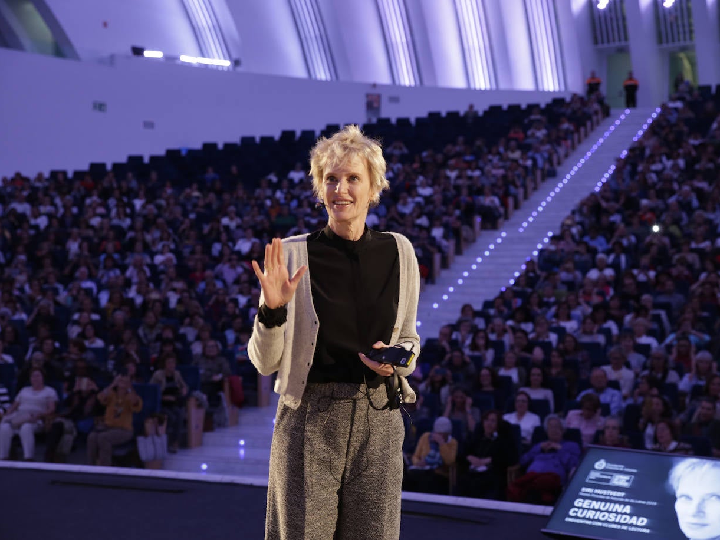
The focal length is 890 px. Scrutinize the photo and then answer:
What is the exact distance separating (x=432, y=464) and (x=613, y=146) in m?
9.11

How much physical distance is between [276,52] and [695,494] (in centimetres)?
1787

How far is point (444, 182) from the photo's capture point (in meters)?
11.1

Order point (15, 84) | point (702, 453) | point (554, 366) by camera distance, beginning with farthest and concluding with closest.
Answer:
point (15, 84)
point (554, 366)
point (702, 453)

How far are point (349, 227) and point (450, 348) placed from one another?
5126 mm

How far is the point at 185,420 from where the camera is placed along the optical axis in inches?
265

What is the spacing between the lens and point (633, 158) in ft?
36.9

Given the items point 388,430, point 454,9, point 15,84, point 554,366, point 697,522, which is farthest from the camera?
point 454,9

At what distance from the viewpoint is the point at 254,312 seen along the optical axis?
824 centimetres

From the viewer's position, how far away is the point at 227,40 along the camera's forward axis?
19.7 m

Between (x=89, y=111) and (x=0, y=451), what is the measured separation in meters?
8.96

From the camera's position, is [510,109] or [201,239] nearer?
[201,239]

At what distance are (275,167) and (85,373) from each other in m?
6.80

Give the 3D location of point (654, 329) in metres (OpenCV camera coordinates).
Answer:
(2.29, 0.46, 6.89)

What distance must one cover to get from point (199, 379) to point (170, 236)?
361cm

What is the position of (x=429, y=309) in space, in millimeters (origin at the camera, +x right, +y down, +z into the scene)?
(710, 400, 9058)

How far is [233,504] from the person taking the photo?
13.4 feet

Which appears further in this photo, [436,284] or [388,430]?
[436,284]

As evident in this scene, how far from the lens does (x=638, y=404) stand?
217 inches

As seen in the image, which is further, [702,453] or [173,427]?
[173,427]

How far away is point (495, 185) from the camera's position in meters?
11.1

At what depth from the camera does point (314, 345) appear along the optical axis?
1.95m

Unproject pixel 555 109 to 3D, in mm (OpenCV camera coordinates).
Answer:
(3212, -2644, 14587)
